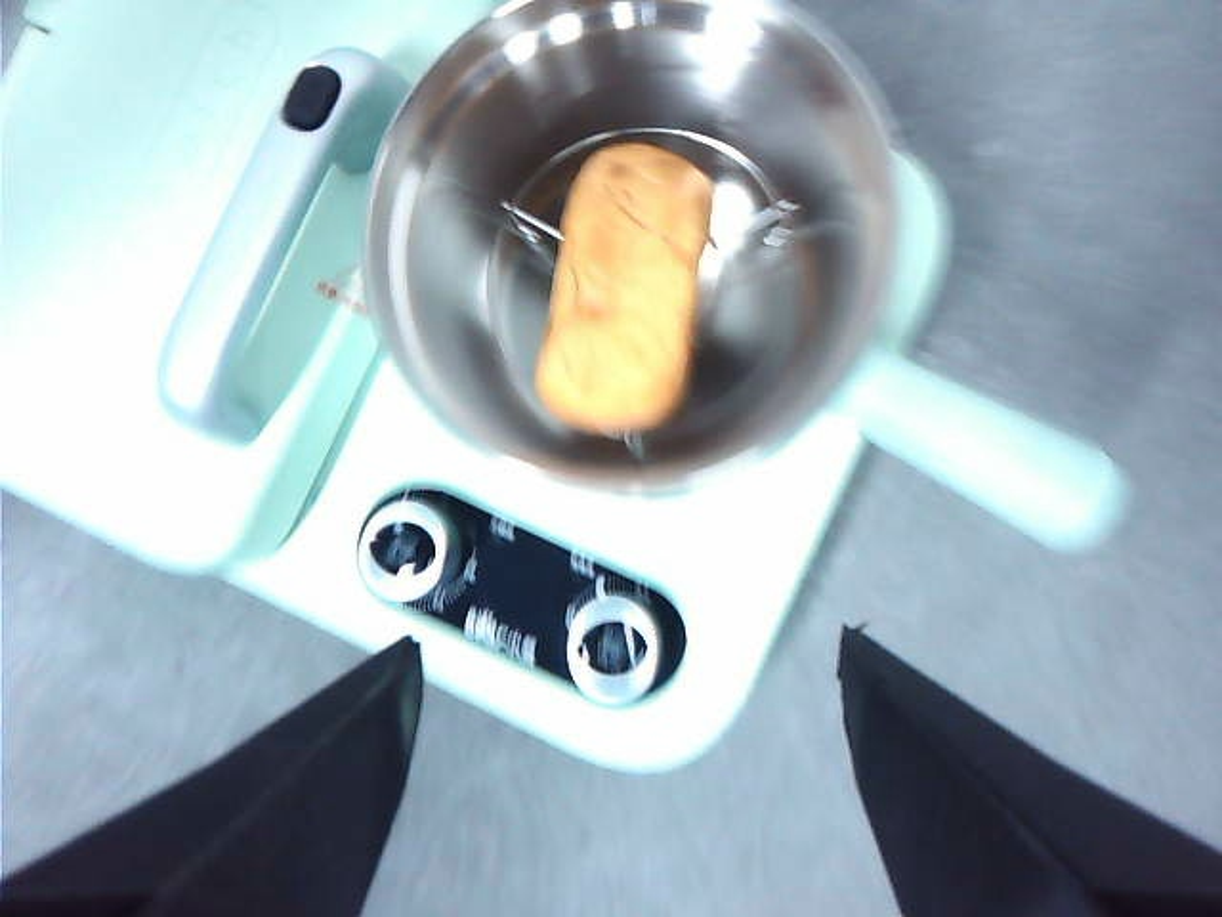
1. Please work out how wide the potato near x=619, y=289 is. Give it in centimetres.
approx. 4.3 cm
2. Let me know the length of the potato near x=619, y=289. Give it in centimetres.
approx. 8.8 cm
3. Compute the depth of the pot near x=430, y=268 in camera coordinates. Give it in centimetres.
approx. 26.5 cm
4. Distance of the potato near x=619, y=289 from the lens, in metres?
approx. 0.251 m
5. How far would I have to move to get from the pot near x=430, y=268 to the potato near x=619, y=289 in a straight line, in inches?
approx. 2.4 in
